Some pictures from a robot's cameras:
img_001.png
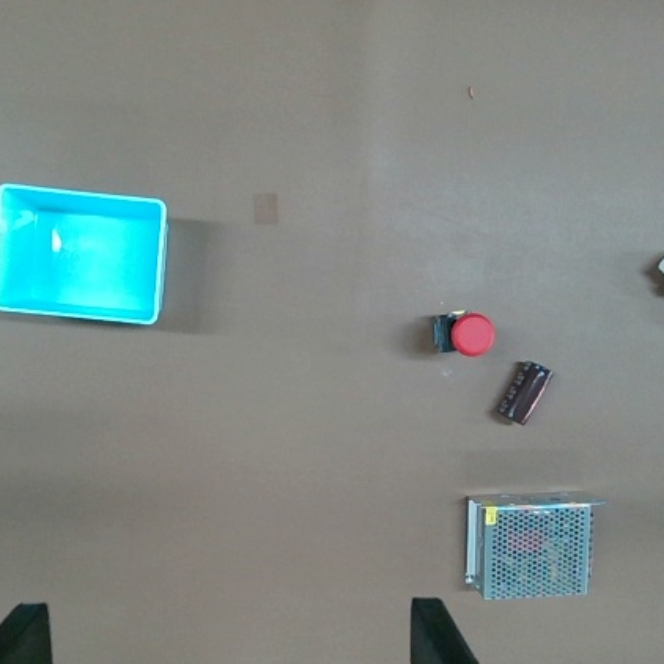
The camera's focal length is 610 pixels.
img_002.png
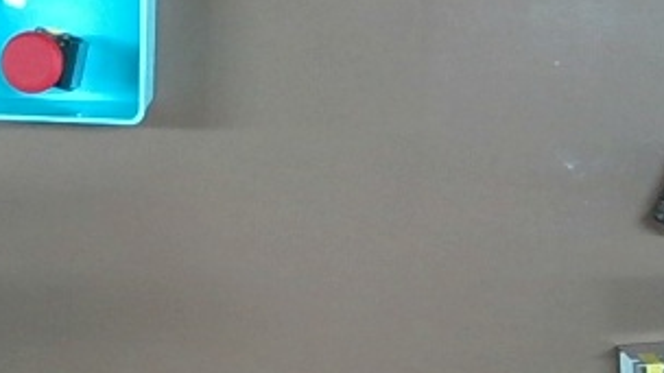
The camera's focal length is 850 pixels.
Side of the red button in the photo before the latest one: right.
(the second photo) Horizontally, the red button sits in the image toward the left.
